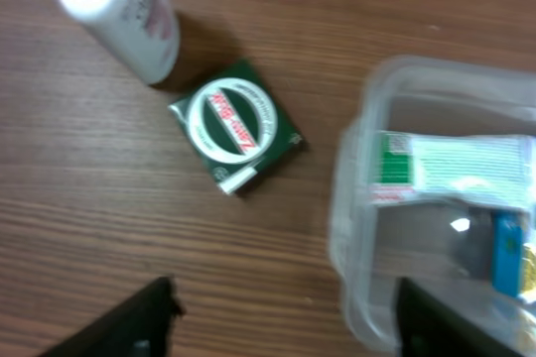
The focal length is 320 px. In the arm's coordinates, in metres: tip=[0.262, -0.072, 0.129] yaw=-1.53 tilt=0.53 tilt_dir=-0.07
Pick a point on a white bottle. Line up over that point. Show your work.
White bottle: pixel (132, 25)
Going straight down, the gripper lands at: (272, 238)
Error right in the image ≈ -0.076 m
Error up in the image ≈ 0.118 m
Image right, in the arm's axes = (cos(yaw), sin(yaw)) = (cos(-1.53), sin(-1.53)) = (0.041, -0.999)
Image up, in the arm's axes = (-sin(yaw), cos(yaw)) = (0.999, 0.041)
Move = error right × image right + error up × image up = -0.076 × (0.041, -0.999) + 0.118 × (0.999, 0.041) = (0.115, 0.081) m
Target = tip + move = (0.262, -0.072) + (0.115, 0.081) = (0.377, 0.009) m
Length of the move = √(0.115² + 0.081²) = 0.141 m
Already lined up (within 0.02 m)? 0.141 ≥ 0.02, so no
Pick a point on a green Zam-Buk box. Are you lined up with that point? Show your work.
Green Zam-Buk box: pixel (238, 128)
Going straight down, the gripper lands at: (272, 238)
Error right in the image ≈ -0.024 m
Error up in the image ≈ 0.076 m
Image right, in the arm's axes = (cos(yaw), sin(yaw)) = (cos(-1.53), sin(-1.53)) = (0.041, -0.999)
Image up, in the arm's axes = (-sin(yaw), cos(yaw)) = (0.999, 0.041)
Move = error right × image right + error up × image up = -0.024 × (0.041, -0.999) + 0.076 × (0.999, 0.041) = (0.075, 0.027) m
Target = tip + move = (0.262, -0.072) + (0.075, 0.027) = (0.337, -0.045) m
Length of the move = √(0.075² + 0.027²) = 0.080 m
Lined up (within 0.02 m)? 0.080 ≥ 0.02, so no
